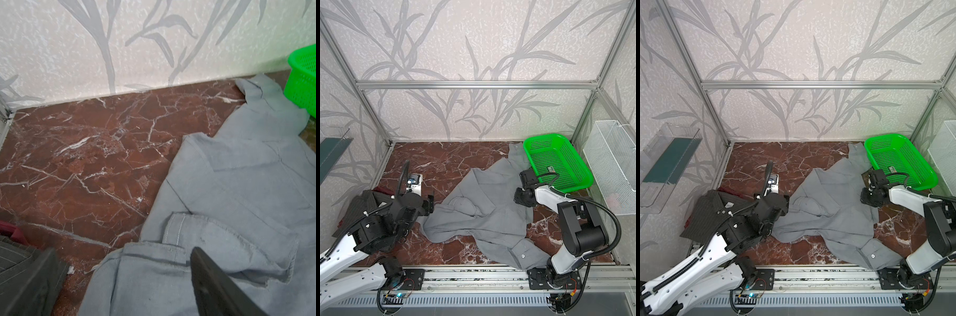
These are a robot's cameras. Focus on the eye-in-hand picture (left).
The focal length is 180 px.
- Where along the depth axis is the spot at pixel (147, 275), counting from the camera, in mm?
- 297mm
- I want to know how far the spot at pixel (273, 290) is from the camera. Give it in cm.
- 31.0cm
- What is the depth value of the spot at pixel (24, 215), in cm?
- 33.4cm
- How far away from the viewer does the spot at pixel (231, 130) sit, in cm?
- 48.8cm
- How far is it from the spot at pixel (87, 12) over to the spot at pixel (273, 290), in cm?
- 65.6cm
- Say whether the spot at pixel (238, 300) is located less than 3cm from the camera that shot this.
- nope
